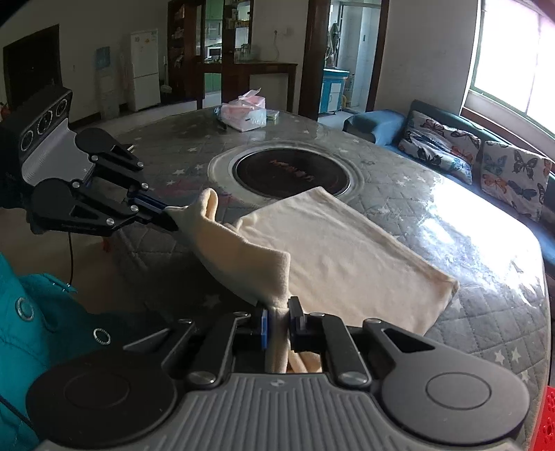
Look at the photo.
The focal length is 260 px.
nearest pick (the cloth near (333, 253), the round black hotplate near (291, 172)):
the cloth
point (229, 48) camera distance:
280.8 centimetres
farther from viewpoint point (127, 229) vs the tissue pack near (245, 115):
the tissue pack near (245, 115)
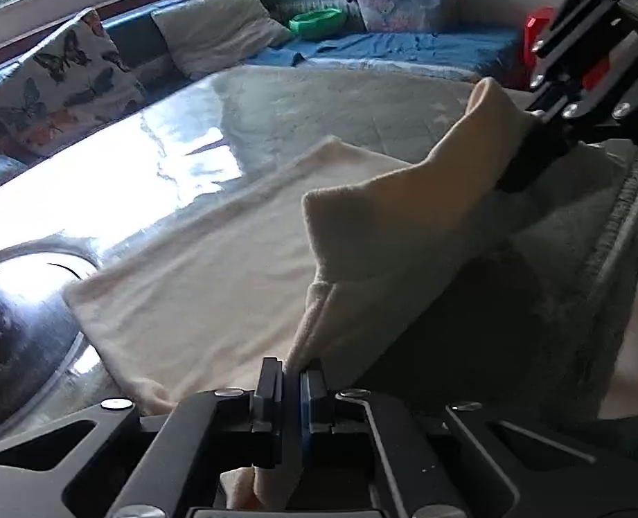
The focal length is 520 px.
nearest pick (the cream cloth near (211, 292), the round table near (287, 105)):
the cream cloth
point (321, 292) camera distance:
16.2 centimetres
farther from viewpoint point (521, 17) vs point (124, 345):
point (521, 17)
